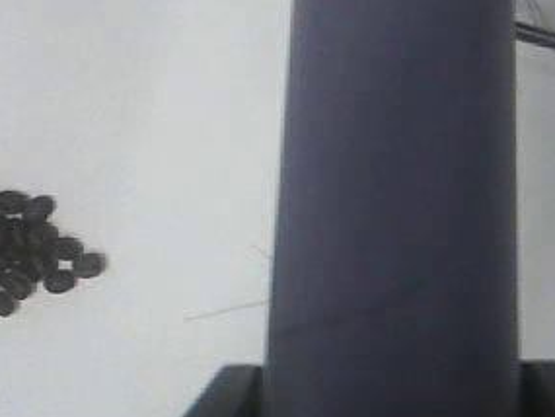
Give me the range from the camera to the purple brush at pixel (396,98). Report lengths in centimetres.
10.5 cm

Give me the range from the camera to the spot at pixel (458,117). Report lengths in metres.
0.105 m

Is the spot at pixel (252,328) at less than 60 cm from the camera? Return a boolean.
true

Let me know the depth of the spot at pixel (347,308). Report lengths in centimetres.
10.1 cm

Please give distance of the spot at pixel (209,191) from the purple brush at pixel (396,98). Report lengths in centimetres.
22.3 cm

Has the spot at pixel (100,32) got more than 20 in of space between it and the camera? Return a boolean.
false

